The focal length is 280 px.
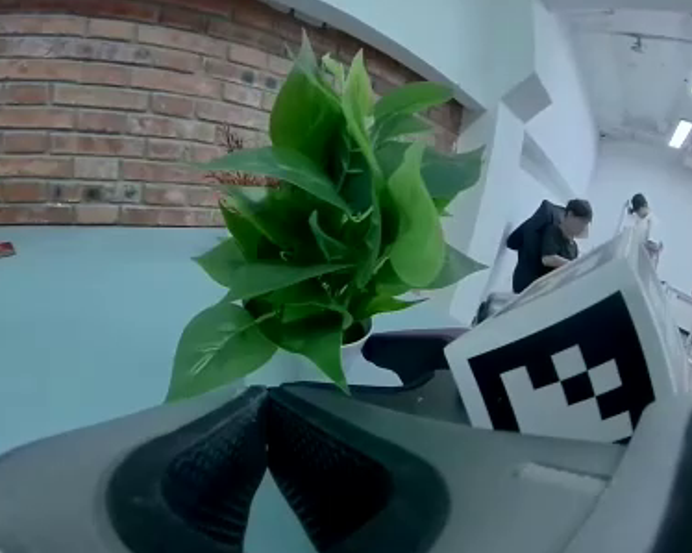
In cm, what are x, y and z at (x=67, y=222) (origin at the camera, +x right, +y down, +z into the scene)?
(-64.8, -12.2, 44.0)

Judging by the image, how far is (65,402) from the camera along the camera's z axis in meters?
0.141

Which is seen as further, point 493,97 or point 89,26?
point 493,97

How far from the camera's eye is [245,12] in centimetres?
52.5

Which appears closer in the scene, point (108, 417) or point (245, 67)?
point (108, 417)

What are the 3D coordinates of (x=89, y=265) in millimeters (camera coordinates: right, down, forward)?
(-409, -11, 328)

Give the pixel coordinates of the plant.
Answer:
(341, 221)

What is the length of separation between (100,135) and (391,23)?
89.6cm

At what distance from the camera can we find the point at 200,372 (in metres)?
0.136

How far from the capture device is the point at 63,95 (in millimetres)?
331

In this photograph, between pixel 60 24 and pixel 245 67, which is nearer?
pixel 60 24

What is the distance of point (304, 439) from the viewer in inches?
3.34

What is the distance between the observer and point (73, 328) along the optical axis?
0.682ft

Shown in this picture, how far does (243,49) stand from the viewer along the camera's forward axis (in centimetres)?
56.9

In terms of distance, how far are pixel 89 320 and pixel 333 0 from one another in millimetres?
894

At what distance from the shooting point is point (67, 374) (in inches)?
6.37

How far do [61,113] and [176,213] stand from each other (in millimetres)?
383

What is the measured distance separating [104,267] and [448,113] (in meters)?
1.457
